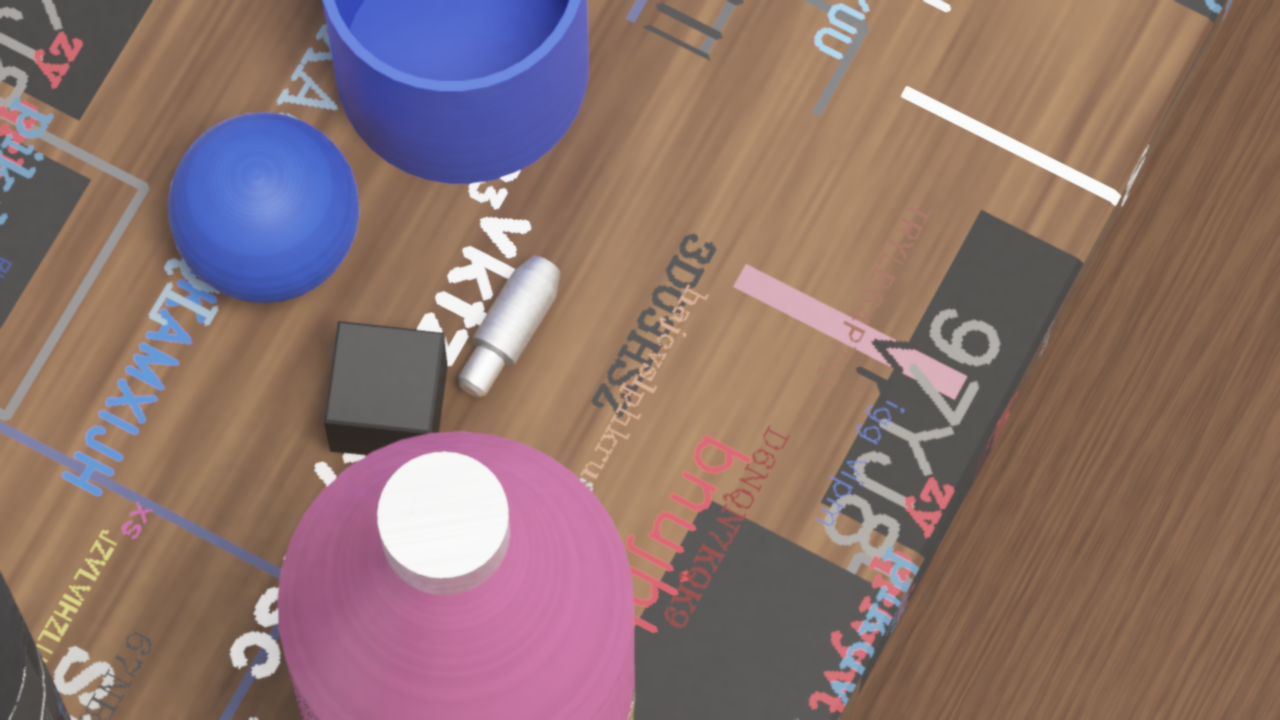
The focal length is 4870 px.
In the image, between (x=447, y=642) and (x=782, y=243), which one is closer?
(x=447, y=642)

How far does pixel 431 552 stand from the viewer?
3.689 feet

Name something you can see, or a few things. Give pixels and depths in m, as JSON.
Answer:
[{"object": "bottle", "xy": [458, 590], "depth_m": 1.135}, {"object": "cube", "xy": [383, 386], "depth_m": 1.429}]

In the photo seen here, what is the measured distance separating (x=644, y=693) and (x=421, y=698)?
0.270 metres

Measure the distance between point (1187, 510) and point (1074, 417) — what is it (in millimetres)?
69

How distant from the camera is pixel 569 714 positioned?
118.8 centimetres

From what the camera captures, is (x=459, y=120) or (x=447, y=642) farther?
(x=459, y=120)

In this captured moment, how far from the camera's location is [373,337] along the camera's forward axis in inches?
56.45

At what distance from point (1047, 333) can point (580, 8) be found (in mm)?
178

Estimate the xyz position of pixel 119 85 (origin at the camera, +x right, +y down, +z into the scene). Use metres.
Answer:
(-0.159, -0.084, 1.492)

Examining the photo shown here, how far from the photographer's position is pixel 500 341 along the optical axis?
4.761ft

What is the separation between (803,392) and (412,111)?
14.6 centimetres

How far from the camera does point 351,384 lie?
1.430 m

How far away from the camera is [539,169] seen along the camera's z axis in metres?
1.484

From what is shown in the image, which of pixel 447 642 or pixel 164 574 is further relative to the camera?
pixel 164 574

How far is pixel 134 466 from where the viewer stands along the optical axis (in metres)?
1.455

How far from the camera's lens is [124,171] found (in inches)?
58.40

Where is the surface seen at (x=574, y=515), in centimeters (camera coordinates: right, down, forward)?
(-1.6, 3.8, 118.9)
